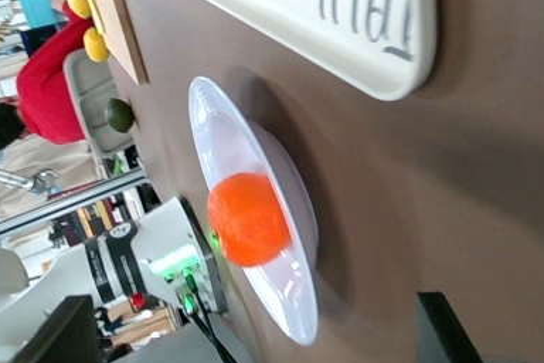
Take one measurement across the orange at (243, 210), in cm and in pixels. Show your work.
True size ≈ 7.1 cm
Edges: (229, 178), (267, 263)
Size in pixels = √((267 − 229)² + (263 − 178)²) = 93 px
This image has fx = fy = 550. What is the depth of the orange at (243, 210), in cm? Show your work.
Depth = focal length × true size / size in pixels = 550 × 7.1 / 93 = 42.0 cm
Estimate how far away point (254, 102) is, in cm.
44.1
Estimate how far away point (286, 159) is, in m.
0.398
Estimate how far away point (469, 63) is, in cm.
19.7
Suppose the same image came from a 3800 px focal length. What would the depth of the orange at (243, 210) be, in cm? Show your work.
Depth = focal length × true size / size in pixels = 3800 × 7.1 / 93 = 290.1 cm
